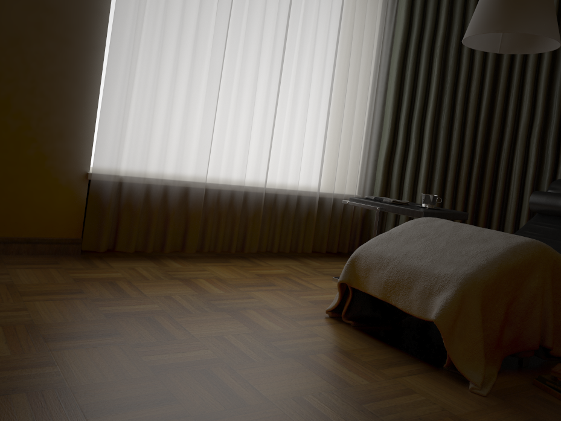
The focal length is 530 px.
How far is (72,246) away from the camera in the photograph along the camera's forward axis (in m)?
3.05

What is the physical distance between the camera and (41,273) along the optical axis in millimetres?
2616

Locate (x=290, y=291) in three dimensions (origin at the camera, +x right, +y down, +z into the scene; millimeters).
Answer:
(54, 430, 2925)

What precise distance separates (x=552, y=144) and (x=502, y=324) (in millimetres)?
2260

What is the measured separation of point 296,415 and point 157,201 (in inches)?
74.0

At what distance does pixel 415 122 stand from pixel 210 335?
100 inches

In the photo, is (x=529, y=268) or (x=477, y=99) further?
(x=477, y=99)

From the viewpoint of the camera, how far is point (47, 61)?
110 inches

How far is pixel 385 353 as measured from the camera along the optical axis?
219 cm

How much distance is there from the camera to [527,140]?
3980mm

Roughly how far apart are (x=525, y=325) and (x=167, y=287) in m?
1.60

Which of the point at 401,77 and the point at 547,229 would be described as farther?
the point at 401,77

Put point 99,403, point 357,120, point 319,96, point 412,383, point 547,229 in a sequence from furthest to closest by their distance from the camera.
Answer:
point 357,120 > point 319,96 > point 547,229 > point 412,383 > point 99,403

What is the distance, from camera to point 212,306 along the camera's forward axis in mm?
2477

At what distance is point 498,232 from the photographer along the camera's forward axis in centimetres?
233

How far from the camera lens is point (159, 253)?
3413 mm

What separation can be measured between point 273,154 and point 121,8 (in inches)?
53.4

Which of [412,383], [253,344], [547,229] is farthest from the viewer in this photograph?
[547,229]

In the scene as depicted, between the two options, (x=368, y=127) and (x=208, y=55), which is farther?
(x=368, y=127)

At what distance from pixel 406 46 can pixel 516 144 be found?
1.09 meters

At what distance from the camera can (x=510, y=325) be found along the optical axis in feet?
7.12

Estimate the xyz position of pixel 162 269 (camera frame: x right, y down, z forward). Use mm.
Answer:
(-660, 327, 3013)

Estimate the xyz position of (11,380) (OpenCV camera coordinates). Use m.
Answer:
(-0.76, 0.48, 1.55)
